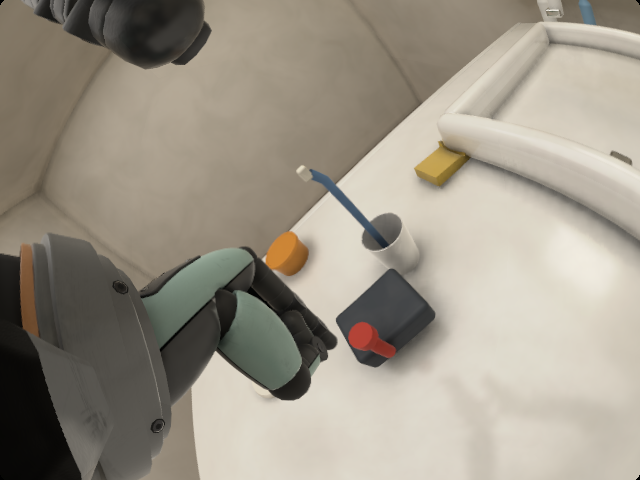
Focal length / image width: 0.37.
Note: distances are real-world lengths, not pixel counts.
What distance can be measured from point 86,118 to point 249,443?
100.01 inches

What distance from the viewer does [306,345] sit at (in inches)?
4.18

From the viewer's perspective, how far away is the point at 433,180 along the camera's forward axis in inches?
16.44

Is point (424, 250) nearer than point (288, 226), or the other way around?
point (424, 250)

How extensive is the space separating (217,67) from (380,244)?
2.023 metres

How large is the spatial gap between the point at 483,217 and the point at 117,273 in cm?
42.2

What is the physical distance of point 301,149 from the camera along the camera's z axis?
2.070 m

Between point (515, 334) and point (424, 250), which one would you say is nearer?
point (515, 334)

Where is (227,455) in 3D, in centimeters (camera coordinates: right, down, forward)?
(-20.3, 47.4, 34.6)

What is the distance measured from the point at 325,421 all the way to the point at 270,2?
2.544 meters

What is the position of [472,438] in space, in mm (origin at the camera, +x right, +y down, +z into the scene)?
(175, 228, 166)

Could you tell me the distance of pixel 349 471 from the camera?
221 millimetres

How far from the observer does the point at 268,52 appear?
1.540 m

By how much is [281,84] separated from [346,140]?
818 mm

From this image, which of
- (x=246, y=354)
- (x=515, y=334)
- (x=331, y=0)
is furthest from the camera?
(x=331, y=0)

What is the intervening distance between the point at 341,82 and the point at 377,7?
2.743 ft

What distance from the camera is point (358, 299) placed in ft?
1.025

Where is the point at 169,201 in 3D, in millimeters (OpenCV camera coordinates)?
(-1362, -349, 1853)

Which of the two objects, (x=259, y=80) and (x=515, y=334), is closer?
(x=515, y=334)

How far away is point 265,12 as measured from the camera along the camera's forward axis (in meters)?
1.330

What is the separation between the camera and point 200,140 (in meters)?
1.721

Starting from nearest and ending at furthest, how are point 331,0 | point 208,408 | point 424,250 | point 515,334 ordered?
1. point 515,334
2. point 424,250
3. point 208,408
4. point 331,0

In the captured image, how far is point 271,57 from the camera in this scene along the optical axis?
157.2cm
